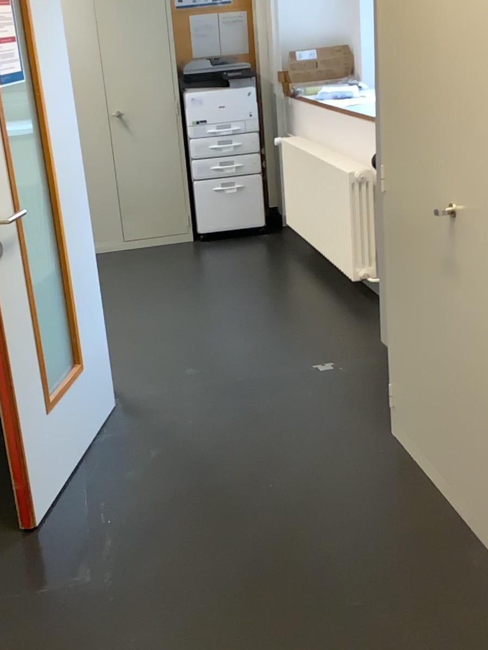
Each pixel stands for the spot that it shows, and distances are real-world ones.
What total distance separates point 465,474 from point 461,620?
0.48 m

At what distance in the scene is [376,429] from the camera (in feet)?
10.8

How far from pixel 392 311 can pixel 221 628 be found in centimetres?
129

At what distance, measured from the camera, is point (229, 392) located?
370cm

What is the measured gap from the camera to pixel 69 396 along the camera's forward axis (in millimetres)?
3115

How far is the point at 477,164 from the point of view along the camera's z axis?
2213mm

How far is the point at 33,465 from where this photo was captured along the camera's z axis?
109 inches

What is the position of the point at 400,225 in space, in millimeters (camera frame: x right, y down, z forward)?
(517, -331, 2877)

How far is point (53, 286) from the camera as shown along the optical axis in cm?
295

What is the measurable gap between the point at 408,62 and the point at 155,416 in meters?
1.72

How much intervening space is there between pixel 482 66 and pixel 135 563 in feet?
5.51

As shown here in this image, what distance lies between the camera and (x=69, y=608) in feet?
7.91

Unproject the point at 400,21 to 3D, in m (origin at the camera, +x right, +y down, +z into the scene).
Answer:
(0.47, -0.90, 2.56)

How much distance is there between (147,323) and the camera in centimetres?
459

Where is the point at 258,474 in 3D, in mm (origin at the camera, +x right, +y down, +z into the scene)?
(47, 515, 3039)

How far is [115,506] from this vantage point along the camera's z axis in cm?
290
